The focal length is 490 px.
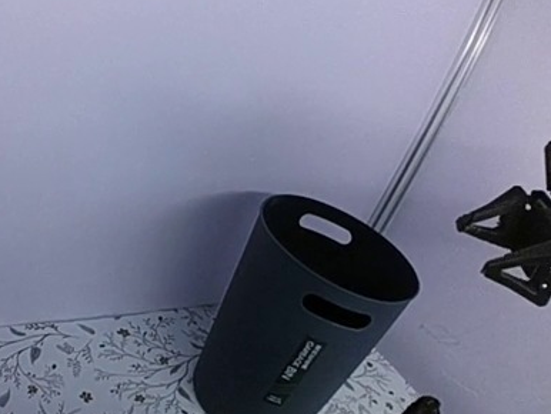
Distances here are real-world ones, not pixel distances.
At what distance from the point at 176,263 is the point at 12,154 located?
1.092 feet

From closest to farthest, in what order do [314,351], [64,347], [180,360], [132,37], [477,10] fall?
[132,37] < [314,351] < [64,347] < [180,360] < [477,10]

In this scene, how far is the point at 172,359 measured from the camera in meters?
0.693

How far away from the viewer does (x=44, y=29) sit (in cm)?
42.3

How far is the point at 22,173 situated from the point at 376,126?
596 millimetres

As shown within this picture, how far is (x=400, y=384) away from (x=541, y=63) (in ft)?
2.185

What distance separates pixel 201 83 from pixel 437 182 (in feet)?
1.851

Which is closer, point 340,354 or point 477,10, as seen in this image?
point 340,354

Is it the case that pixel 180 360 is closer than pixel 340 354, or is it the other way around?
pixel 340 354

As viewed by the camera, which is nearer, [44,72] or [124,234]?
[44,72]

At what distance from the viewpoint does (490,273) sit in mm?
406

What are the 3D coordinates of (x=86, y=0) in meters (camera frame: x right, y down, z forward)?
(-0.185, -0.210, 0.433)

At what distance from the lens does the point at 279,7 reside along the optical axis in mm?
584

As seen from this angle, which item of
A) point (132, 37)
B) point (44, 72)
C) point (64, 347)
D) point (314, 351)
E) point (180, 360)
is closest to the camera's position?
point (44, 72)

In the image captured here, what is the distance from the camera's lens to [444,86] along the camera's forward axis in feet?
2.998

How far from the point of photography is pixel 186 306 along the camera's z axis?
816mm

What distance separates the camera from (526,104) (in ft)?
2.695

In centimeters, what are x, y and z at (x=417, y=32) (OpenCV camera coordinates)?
(24.5, -29.8, 77.4)

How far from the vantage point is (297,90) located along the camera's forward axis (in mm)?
688

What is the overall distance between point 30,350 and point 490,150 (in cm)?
85.3

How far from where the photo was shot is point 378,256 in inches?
26.66

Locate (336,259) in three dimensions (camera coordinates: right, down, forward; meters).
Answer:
(0.090, 0.076, 0.710)

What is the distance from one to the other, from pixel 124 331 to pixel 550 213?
0.594 meters
